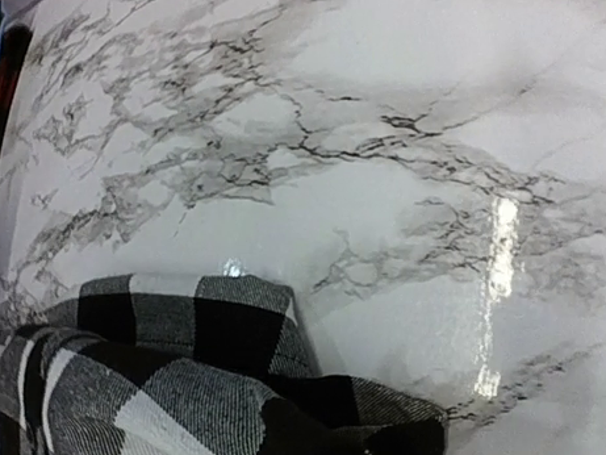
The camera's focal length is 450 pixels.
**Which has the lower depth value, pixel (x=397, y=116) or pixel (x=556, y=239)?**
Pixel (x=556, y=239).

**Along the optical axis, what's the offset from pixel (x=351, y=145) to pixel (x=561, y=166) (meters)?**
-0.038 m.

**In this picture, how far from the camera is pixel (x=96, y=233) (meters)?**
0.237 m.

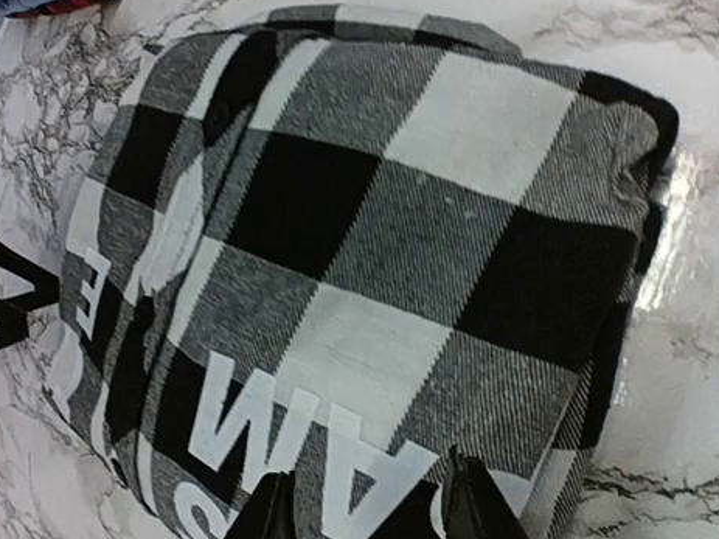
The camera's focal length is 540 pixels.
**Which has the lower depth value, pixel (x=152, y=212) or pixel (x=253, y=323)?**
Pixel (x=253, y=323).

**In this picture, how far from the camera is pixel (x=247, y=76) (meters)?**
0.171 m.

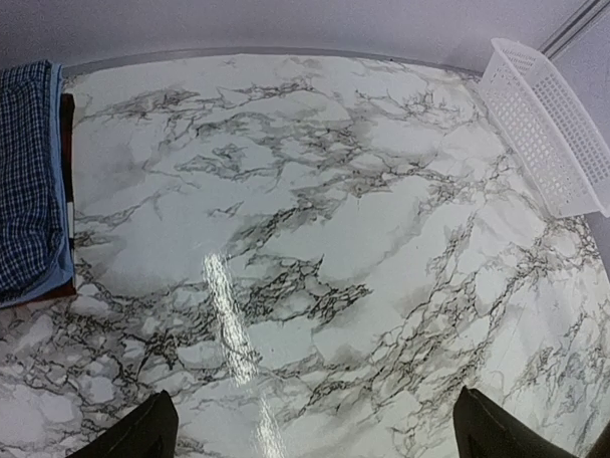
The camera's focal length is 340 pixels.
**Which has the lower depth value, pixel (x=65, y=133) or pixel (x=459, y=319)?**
Pixel (x=65, y=133).

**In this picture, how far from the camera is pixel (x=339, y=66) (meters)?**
0.434 m.

